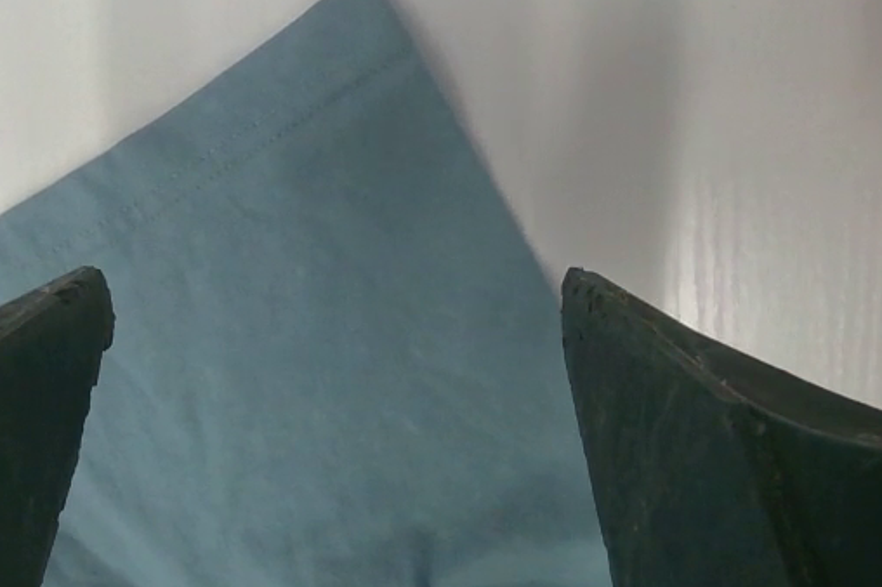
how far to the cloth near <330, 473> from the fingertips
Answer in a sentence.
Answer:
The Euclidean distance from the gripper fingertips to the cloth near <330, 473> is 8.4 centimetres.
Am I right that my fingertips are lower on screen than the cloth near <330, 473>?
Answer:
No.
